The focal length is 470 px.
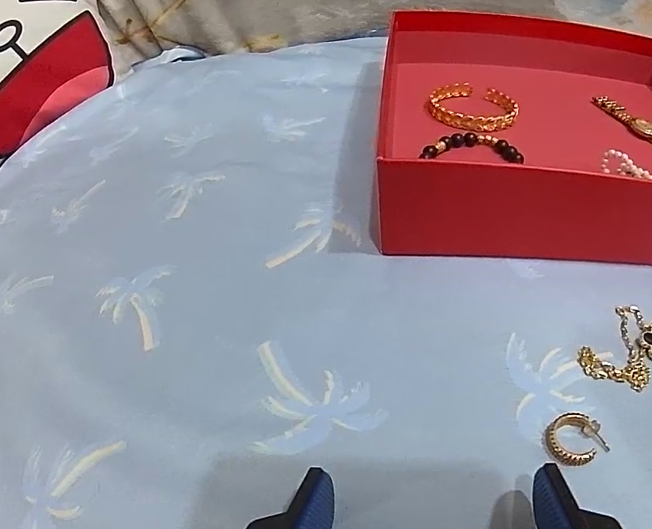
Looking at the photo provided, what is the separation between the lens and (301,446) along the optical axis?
5.32 inches

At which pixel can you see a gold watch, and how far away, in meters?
[633, 123], 0.270 meters

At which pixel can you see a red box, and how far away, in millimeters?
(583, 222), 173 millimeters

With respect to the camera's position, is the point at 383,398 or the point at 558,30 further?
the point at 558,30

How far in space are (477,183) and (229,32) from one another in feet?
1.464

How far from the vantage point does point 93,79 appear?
42.4 centimetres

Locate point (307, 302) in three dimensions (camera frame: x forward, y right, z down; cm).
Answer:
(18.5, -0.7, 1.5)

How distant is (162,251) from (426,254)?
12.7 centimetres

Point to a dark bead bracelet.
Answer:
(469, 141)

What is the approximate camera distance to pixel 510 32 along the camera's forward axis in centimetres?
33.2

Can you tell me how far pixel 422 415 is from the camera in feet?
0.455

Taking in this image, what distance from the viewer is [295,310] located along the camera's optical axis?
0.596 ft

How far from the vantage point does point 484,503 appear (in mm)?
113

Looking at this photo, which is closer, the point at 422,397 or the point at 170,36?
the point at 422,397

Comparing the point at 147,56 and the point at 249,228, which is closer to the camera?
the point at 249,228

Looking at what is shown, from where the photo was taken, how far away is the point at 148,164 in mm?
310

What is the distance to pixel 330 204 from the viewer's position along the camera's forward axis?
0.784ft

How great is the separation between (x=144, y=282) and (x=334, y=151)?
13.8 centimetres

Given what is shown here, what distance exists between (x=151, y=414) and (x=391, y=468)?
3.33 inches

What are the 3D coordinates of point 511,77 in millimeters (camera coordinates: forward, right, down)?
(336, 138, -156)
